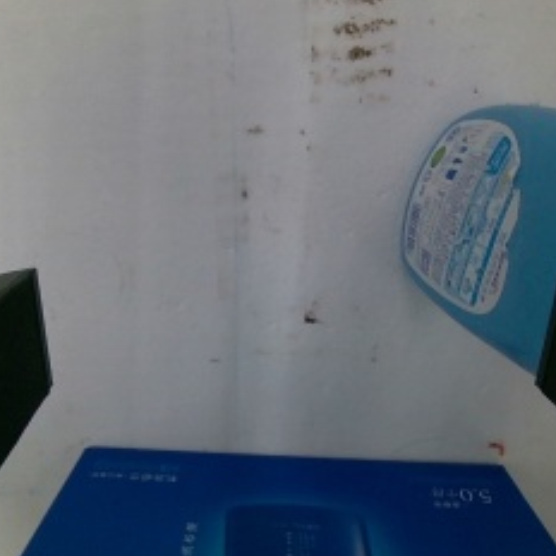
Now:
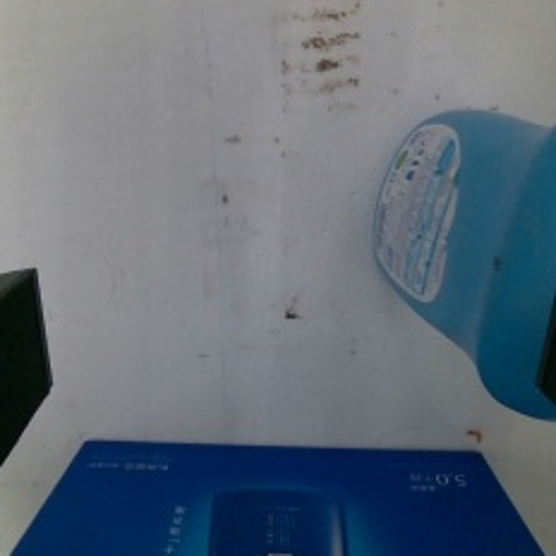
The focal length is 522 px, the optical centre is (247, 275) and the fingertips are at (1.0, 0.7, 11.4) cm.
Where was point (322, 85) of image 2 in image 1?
[353, 74]
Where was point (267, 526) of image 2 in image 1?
[285, 545]
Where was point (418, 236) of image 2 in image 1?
[464, 240]
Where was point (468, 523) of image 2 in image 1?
[497, 544]
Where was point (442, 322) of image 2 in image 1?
[498, 336]
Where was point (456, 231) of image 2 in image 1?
[520, 237]
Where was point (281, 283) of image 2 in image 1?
[301, 286]
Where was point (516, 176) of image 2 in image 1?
out of view
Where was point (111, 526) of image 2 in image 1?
[118, 542]
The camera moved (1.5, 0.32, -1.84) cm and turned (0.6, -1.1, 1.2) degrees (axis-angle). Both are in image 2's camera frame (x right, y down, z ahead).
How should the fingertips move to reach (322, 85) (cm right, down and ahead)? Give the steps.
In image 1: (353, 74)
Lens distortion: small
With the camera's turn undone = (353, 74) rotated by (-0.6, 1.1, -1.2) degrees = (359, 77)
Parallax in x = 359 − 322 = 37 px
Pixels from centre = 359 − 247 = 112 px
Depth = (focal length × move right − pixels from centre × move ahead) ÷ parallax = (522 × 1.5 − 112 × (-1.84)) ÷ 37 = (783 − (-206.08)) ÷ 37 = 989.08 ÷ 37 = 26.7 cm
Right of the camera = (x − centre x) × depth ÷ focal length = (322 − 247) × 26.7 ÷ 522 = 3.8 cm
Down from the camera = (y − centre y) × depth ÷ focal length = (85 − 275) × 26.7 ÷ 522 = -9.7 cm
From the fingertips = (right, down, depth) − fingertips = (3.8, -9.7, 26.7) − (1.0, 0.7, 11.4) = (2.8, -10.4, 15.3) cm
If I closed now, would that point be between the fingertips? no
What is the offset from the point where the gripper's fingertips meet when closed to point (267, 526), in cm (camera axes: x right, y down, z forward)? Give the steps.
In image 1: (285, 545)
Lens distortion: small
With the camera's turn undone = (285, 545) rotated by (-0.6, 1.1, -1.2) degrees = (301, 551)
Parallax in x = 301 − 267 = 34 px
Pixels from centre = 301 − 247 = 54 px
Depth = (focal length × move right − pixels from centre × move ahead) ÷ parallax = (522 × 1.5 − 54 × (-1.84)) ÷ 34 = (783 − (-99.36)) ÷ 34 = 882.36 ÷ 34 = 26.0 cm
Right of the camera = (x − centre x) × depth ÷ focal length = (267 − 247) × 26.0 ÷ 522 = 1.0 cm
Down from the camera = (y − centre y) × depth ÷ focal length = (526 − 275) × 26.0 ÷ 522 = 12.5 cm
From the fingertips = (right, down, depth) − fingertips = (1.0, 12.5, 26.0) − (1.0, 0.7, 11.4) = (0.0, 11.8, 14.6) cm
If I closed now, would that point be between the fingertips? no
